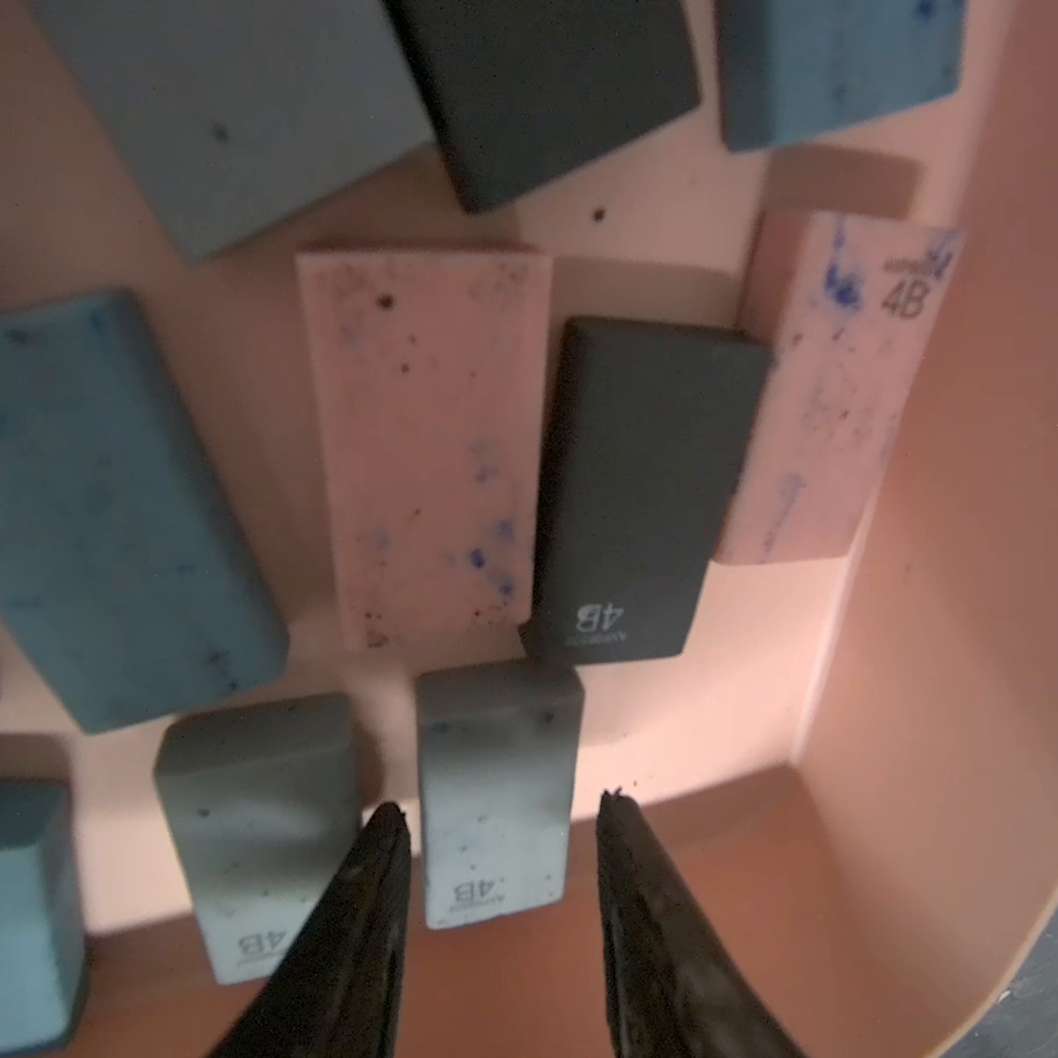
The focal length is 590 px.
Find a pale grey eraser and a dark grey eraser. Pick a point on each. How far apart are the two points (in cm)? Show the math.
Pale grey eraser: at (498, 714), depth ≈ 8.4 cm
Dark grey eraser: at (657, 391), depth ≈ 6.9 cm
Gap in the image plane ≈ 4.4 cm
Depth gap = 8.4 - 6.9 = 1.5 cm
Straight-line distance = sqrt(gap in the image plane^2 + depth gap^2) = sqrt(4.4^2 + 1.5^2) = 4.6 cm
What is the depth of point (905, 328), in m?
0.075
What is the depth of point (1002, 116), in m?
0.072
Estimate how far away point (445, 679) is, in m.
0.087
